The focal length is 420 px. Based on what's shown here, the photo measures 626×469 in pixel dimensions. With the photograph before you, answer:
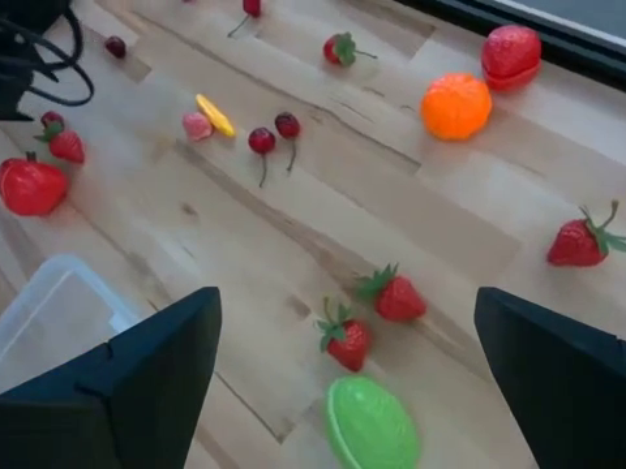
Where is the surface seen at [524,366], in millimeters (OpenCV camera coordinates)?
(44, 27, 86)

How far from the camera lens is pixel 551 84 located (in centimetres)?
32.8

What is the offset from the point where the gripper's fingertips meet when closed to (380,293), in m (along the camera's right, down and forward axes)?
(0.035, 0.024, 0.189)

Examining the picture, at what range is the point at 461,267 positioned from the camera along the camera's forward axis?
1.002ft

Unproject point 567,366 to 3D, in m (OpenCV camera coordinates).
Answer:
(0.045, 0.024, 0.074)

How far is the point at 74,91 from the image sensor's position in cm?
49.6

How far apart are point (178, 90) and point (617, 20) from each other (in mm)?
409

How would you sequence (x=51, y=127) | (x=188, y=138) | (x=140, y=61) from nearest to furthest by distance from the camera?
(x=188, y=138)
(x=51, y=127)
(x=140, y=61)

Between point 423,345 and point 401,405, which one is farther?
point 423,345

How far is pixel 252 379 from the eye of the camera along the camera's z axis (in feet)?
1.067

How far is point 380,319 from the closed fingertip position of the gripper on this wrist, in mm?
210

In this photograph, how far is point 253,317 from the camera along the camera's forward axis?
0.341 meters

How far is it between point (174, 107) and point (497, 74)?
0.309 meters

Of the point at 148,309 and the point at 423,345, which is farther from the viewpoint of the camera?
the point at 148,309

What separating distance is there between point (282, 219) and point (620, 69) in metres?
0.279

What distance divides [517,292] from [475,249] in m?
0.041

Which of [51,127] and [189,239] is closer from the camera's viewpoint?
[189,239]

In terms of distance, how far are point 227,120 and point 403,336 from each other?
0.255 m

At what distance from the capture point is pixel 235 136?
0.404 m

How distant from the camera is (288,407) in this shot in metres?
0.311

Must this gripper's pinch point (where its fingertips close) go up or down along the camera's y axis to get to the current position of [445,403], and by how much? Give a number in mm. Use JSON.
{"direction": "down", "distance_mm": 95}

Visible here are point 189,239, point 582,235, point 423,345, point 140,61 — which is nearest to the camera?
point 582,235

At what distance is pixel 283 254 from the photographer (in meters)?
0.351

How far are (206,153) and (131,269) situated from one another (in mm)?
129

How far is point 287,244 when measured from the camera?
0.353 m

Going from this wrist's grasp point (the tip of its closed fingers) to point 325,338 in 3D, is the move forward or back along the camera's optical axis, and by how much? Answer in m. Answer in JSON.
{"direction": "forward", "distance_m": 0.184}

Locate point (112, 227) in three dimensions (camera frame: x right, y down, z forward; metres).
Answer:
(-0.194, -0.007, 0.414)
